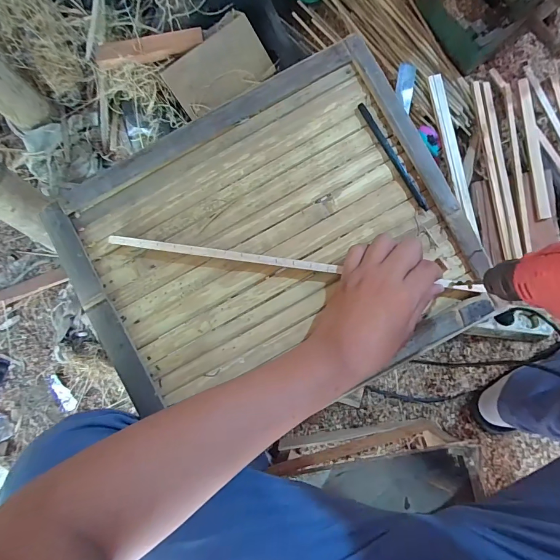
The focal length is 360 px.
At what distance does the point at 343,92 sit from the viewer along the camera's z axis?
0.403 meters

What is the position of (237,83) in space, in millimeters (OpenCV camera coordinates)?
(-87, -407, 743)

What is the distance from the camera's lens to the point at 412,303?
31.6cm

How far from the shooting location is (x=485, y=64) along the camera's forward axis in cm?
73.0

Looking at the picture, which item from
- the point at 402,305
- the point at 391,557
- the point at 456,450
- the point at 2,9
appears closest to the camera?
the point at 402,305

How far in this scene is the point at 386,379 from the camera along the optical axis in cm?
73.8

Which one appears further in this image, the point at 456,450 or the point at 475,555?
the point at 456,450

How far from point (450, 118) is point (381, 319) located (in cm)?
58.8

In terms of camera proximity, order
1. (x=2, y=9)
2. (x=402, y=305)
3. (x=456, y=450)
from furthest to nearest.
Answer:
(x=2, y=9), (x=456, y=450), (x=402, y=305)

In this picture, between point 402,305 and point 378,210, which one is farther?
point 378,210

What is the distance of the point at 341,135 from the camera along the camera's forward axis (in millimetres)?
397

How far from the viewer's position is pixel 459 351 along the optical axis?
73.5 cm

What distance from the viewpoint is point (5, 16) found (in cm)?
63.7

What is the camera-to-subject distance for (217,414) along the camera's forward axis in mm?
288

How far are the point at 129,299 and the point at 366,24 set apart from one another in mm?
728

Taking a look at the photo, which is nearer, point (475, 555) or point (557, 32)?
point (475, 555)

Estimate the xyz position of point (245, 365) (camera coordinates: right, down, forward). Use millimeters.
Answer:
(-36, 90, 379)

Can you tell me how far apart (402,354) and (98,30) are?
82.1cm

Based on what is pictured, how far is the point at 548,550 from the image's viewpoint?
14.23 inches

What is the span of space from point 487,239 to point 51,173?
0.936 metres

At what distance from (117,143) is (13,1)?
270 millimetres

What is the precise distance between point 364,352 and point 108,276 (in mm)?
280

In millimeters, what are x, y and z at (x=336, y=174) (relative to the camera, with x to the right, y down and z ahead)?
(62, -115, 392)
